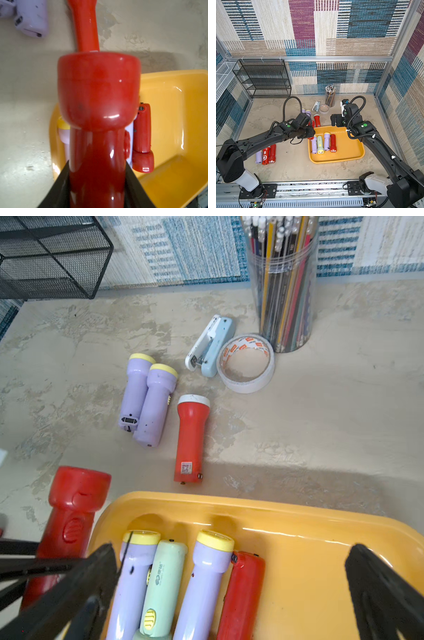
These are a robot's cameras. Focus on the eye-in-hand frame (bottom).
Check whether the red flashlight at (191, 440) sits less than 30 centimetres away from the jaw tips. Format: JSON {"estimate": true}
